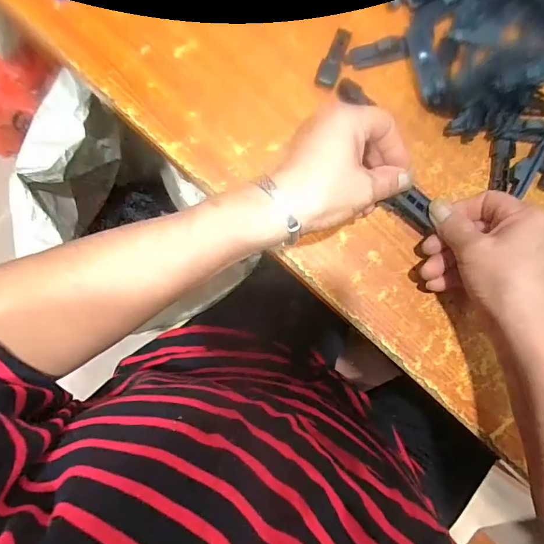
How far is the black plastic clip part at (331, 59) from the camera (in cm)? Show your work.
Edge pixels: (342, 28), (323, 88)
Physical size ≈ 5.2 cm
Size in pixels = √((342 − 323)² + (88 − 28)²) = 63 px
Focal length ≈ 420 px
Depth = focal length × physical size / size in pixels = 420 × 5.2 / 63 = 34.7 cm
